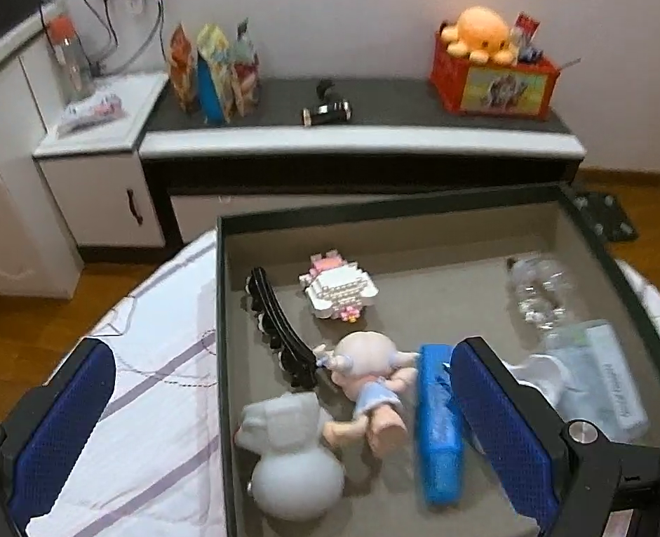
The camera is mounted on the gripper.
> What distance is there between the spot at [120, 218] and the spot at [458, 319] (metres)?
My estimate is 1.026 metres.
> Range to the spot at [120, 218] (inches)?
Around 42.1 inches.
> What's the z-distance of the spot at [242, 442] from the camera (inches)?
That's 8.1 inches.
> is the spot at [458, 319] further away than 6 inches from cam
Yep
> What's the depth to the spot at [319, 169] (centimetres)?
The spot at [319, 169] sits about 100.7 centimetres away.
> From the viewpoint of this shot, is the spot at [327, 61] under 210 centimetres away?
Yep
